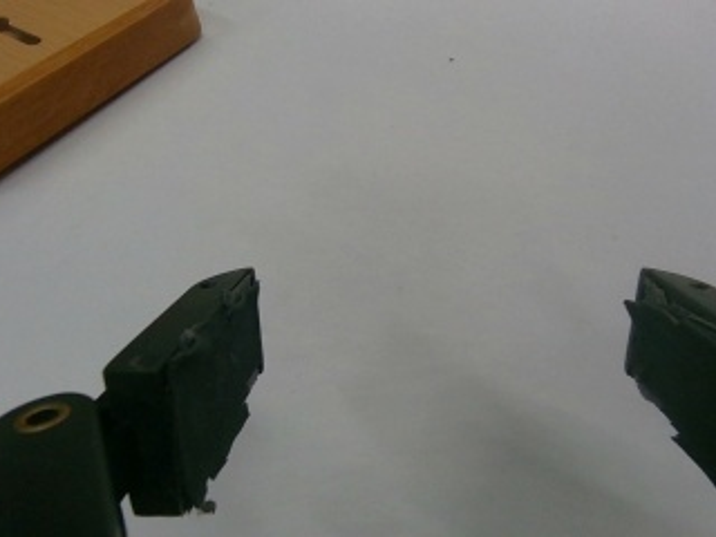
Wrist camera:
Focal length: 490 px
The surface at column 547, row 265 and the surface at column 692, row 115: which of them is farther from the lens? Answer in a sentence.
The farther one is the surface at column 692, row 115.
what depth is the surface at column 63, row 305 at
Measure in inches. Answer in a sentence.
That's 6.0 inches.
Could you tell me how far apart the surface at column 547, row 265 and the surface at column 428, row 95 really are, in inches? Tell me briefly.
About 3.5 inches apart.
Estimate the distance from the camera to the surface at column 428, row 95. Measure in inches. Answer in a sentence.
Its depth is about 7.8 inches.
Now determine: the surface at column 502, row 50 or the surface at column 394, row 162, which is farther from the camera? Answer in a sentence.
I'd go with the surface at column 502, row 50.
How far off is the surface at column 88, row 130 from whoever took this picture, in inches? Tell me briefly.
About 7.6 inches.
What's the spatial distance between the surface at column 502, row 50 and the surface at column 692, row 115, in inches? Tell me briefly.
About 3.3 inches, straight-line.
